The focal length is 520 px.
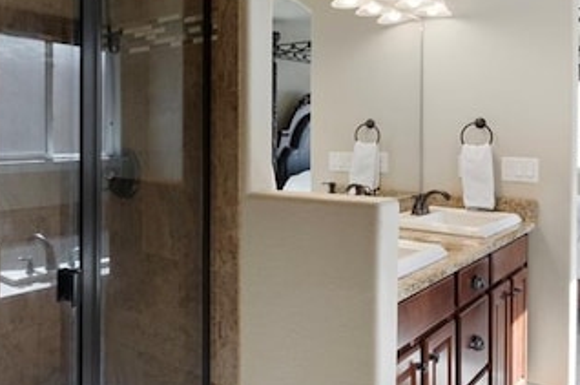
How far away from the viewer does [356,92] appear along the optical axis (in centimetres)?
272

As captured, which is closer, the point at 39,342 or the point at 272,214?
the point at 272,214

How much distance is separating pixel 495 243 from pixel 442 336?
64cm

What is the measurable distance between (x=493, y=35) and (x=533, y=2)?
0.25 m

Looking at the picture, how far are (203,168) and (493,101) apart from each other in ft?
6.43

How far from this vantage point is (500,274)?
8.35ft

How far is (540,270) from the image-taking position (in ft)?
9.60

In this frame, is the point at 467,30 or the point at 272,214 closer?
the point at 272,214

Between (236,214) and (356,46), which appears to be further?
(356,46)

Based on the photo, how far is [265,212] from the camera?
1537mm

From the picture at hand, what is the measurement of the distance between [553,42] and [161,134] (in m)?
2.16

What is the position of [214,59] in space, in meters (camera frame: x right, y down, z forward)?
(-0.25, -0.43, 1.62)

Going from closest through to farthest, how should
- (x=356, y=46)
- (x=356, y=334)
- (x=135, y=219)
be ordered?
(x=356, y=334)
(x=135, y=219)
(x=356, y=46)

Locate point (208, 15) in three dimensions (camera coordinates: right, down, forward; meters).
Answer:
(-0.26, -0.57, 1.60)

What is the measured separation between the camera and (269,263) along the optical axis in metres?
1.56

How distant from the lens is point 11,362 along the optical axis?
6.35ft

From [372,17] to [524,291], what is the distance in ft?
5.30

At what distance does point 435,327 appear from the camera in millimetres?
1922

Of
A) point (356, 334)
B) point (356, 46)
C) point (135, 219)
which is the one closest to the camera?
point (356, 334)

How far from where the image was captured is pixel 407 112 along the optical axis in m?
3.08

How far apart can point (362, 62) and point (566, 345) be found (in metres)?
1.75

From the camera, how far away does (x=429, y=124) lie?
314 cm

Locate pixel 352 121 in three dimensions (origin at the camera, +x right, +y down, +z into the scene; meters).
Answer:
(0.32, -0.38, 2.72)
